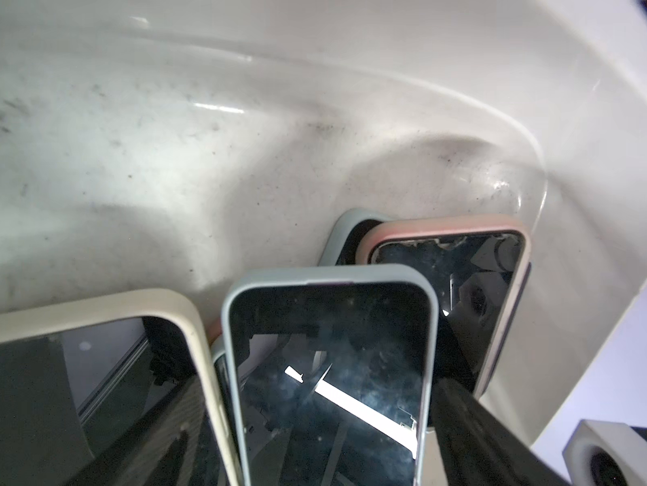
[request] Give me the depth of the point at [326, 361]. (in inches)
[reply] In camera coordinates, the point at [326, 361] has a depth of 3.8 in.
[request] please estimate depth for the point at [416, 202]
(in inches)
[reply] The point at [416, 202] lies at roughly 6.0 in from the camera.
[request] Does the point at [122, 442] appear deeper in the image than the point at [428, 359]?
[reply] No.
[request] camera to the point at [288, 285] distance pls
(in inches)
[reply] In this image, the depth of the point at [288, 285] is roughly 3.4 in.
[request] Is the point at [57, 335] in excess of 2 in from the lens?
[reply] Yes.
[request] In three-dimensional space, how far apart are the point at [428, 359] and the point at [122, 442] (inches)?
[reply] The 3D distance between the point at [428, 359] and the point at [122, 442] comes to 3.7 in.
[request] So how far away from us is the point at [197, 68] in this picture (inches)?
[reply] The point at [197, 68] appears at a camera distance of 2.9 in.
